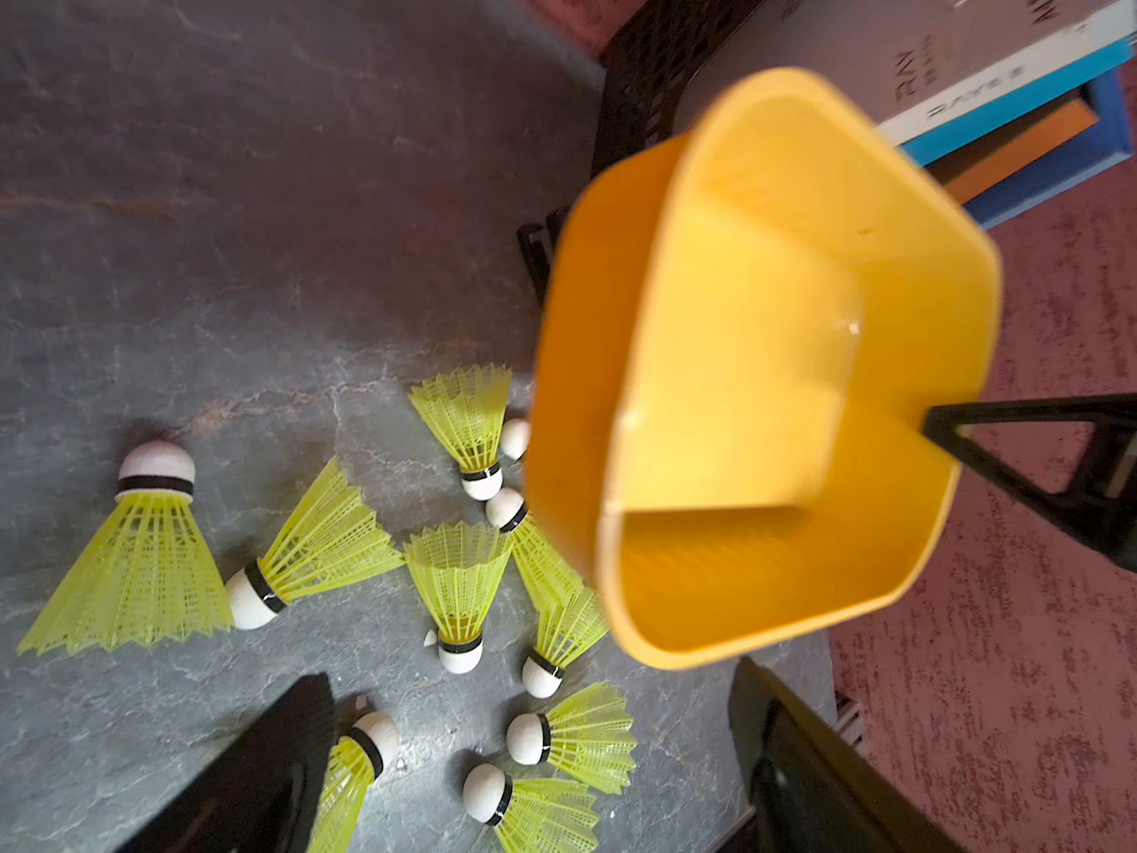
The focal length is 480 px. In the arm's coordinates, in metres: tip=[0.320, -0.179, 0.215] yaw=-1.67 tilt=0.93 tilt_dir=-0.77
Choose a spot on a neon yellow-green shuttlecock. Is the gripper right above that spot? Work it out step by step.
Neon yellow-green shuttlecock: pixel (579, 736)
Going straight down, the gripper lands at: (294, 599)
Error right in the image ≈ 0.182 m
Error up in the image ≈ -0.095 m
Image right, in the arm's axes = (cos(yaw), sin(yaw)) = (cos(-1.67), sin(-1.67)) = (-0.099, -0.995)
Image up, in the arm's axes = (-sin(yaw), cos(yaw)) = (0.995, -0.099)
Move = error right * image right + error up * image up = 0.182 * (-0.099, -0.995) + (-0.095) * (0.995, -0.099) = (-0.113, -0.172) m
Goal = tip + move = (0.320, -0.179) + (-0.113, -0.172) = (0.207, -0.351) m
Distance to move = sqrt((-0.113)^2 + (-0.172)^2) = 0.206 m
Lined up (within 0.02 m)? 0.206 >= 0.02, so no
